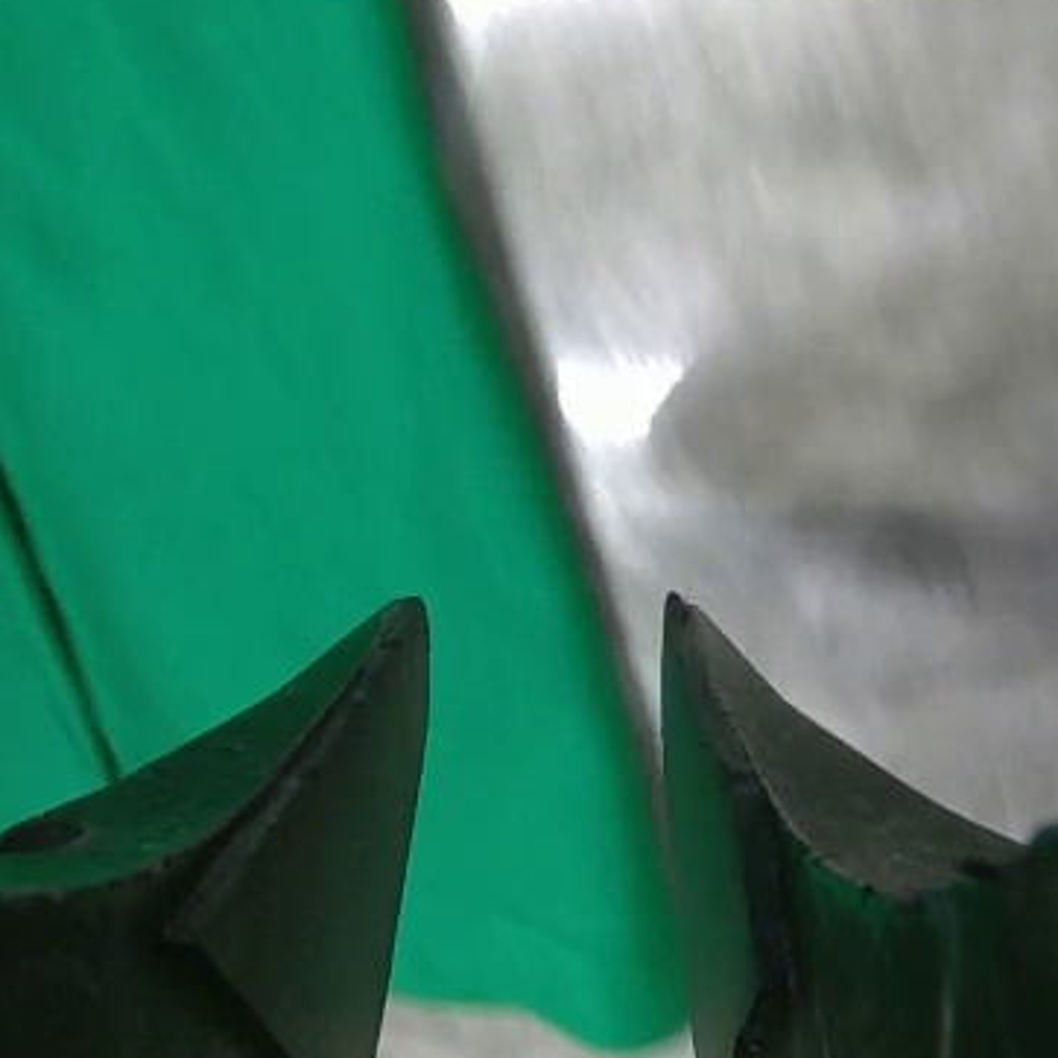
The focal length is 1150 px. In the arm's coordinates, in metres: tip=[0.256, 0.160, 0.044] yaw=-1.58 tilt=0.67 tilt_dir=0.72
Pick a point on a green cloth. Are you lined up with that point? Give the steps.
Green cloth: at (54, 287)
Going straight down, the gripper lands at: (647, 536)
Error right in the picture ≈ -0.113 m
Error up in the picture ≈ 0.029 m
Picture right, in the arm's axes = (cos(yaw), sin(yaw)) = (cos(-1.58), sin(-1.58)) = (-0.009, -1.000)
Picture up, in the arm's axes = (-sin(yaw), cos(yaw)) = (1.000, -0.009)
Move = error right × picture right + error up × picture up = -0.113 × (-0.009, -1.000) + 0.029 × (1.000, -0.009) = (0.030, 0.113) m
Goal = tip + move = (0.256, 0.160) + (0.030, 0.113) = (0.286, 0.273) m
Distance to move = √(0.030² + 0.113²) = 0.117 m
Lined up (within 0.02 m)? 0.117 ≥ 0.02, so no
